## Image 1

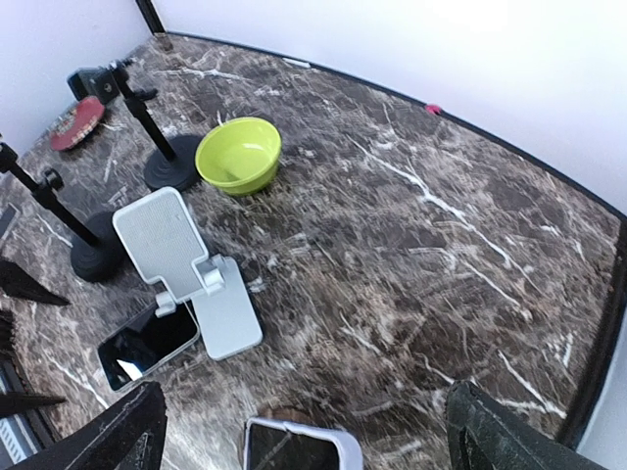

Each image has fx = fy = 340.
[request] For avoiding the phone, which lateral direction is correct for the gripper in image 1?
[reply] right
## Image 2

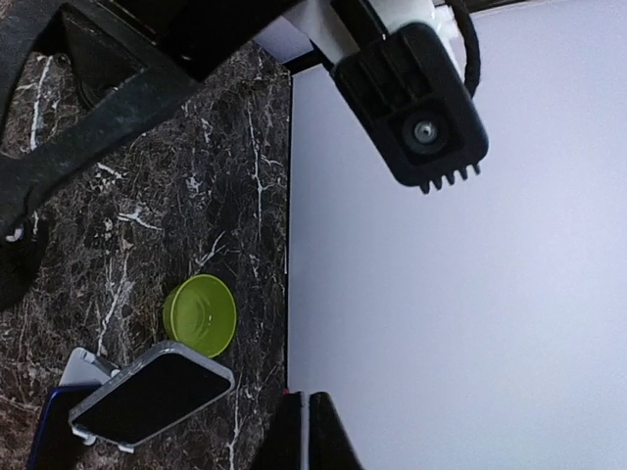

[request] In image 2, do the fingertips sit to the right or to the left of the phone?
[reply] right
